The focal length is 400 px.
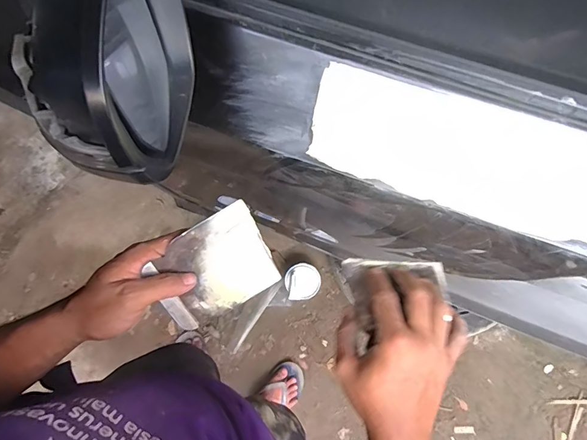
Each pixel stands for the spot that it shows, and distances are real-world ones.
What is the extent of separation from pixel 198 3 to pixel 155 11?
0.236ft

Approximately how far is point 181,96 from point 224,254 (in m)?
0.173

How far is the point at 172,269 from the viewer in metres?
0.395

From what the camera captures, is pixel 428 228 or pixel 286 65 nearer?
pixel 286 65

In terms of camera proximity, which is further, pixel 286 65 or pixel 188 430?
pixel 286 65

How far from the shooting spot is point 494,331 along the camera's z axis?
1371 millimetres

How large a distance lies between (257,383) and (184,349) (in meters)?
0.536

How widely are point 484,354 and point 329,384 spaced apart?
1.822ft

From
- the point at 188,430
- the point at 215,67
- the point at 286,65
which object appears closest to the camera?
the point at 188,430

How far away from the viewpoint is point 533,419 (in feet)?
4.212

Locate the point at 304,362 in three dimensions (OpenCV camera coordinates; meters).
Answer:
(0.040, 0.510, 1.413)

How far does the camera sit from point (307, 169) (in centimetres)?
53.3

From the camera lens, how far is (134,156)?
0.321 m

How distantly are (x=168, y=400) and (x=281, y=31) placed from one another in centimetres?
40.8

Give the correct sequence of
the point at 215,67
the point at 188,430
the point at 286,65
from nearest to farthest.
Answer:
the point at 188,430 → the point at 286,65 → the point at 215,67

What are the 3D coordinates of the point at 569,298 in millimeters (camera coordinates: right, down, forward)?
(381, 109, 528)

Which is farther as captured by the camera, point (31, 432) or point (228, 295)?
point (228, 295)

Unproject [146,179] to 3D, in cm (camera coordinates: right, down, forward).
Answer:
(-12.8, -3.5, 35.1)

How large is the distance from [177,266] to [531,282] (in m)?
0.465

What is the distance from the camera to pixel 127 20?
0.404 meters

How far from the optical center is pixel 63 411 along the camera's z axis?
0.326 metres

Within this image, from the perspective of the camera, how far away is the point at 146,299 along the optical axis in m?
0.366

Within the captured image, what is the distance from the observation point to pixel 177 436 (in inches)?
14.81
